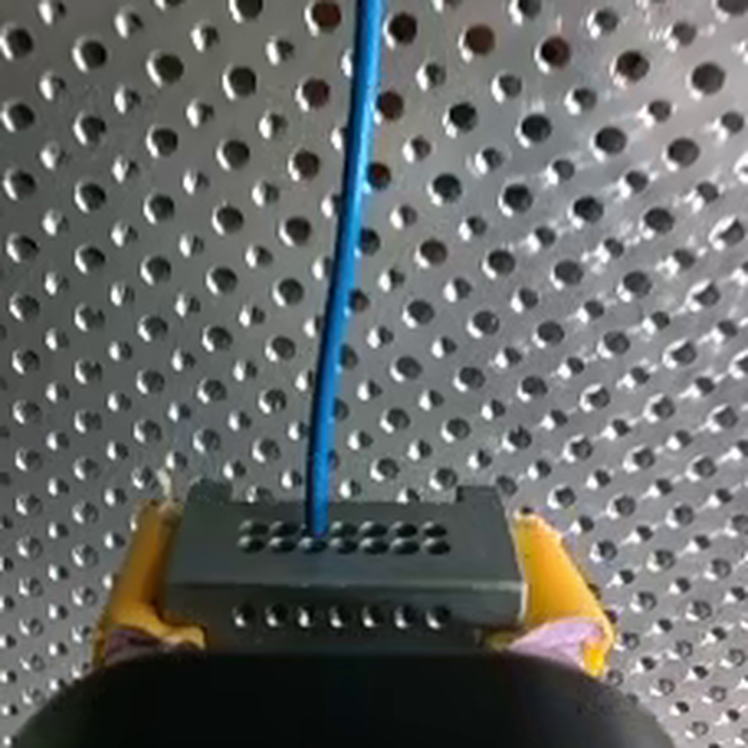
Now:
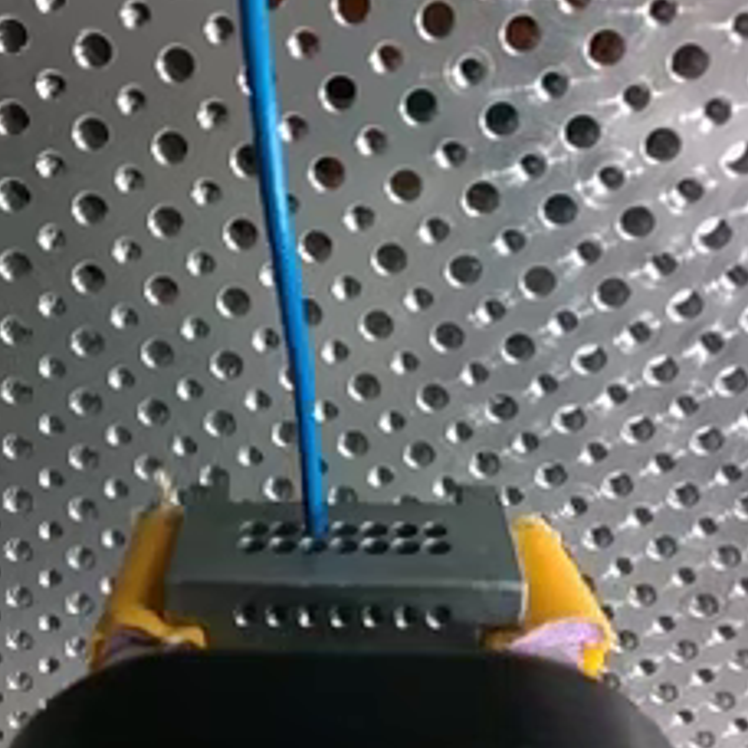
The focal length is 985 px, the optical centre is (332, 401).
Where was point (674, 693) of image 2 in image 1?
[671, 688]
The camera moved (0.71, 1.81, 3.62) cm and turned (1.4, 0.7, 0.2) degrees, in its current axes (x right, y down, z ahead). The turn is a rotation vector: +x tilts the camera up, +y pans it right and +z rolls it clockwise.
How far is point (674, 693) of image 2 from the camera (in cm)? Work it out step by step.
In image 1: (671, 688)
Lens distortion: small
With the camera's turn undone = (671, 688) rotated by (-1.4, -0.7, -0.2) degrees = (661, 712)
Shift in y = 712 - 693 = 19 px
Pixels from centre = 712 - 401 = 311 px
Depth = (focal length × move down - pixels from centre × move ahead) / shift = (985 × 1.81 - 311 × 3.62) / 19 = (1782.85 - 1125.82) / 19 = 657.03 / 19 = 34.6 cm
